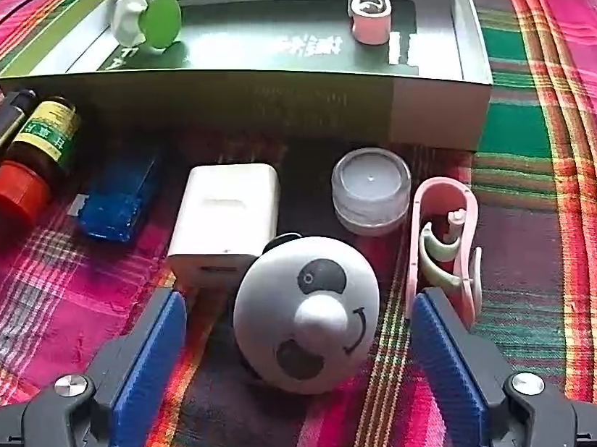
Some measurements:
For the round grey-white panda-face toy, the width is 40 millimeters.
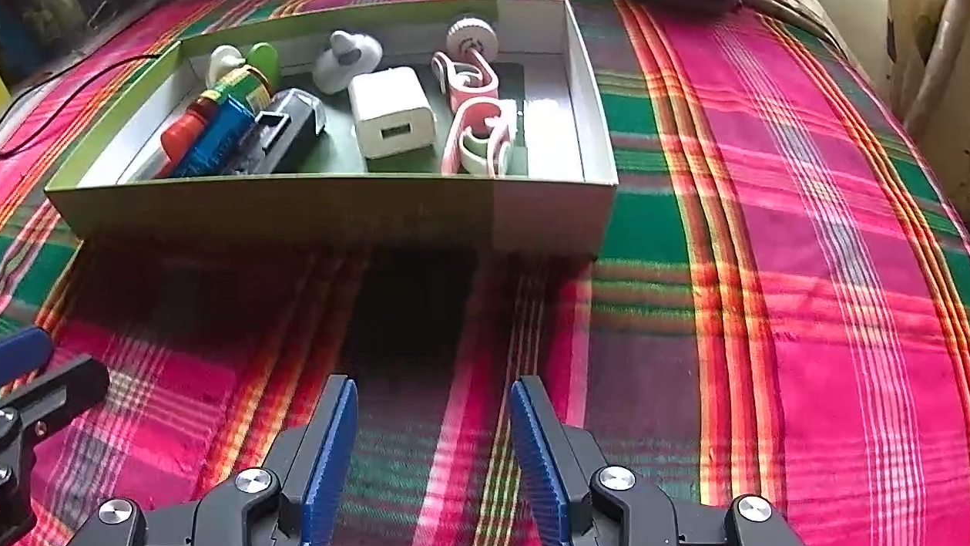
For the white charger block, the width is 31 millimeters.
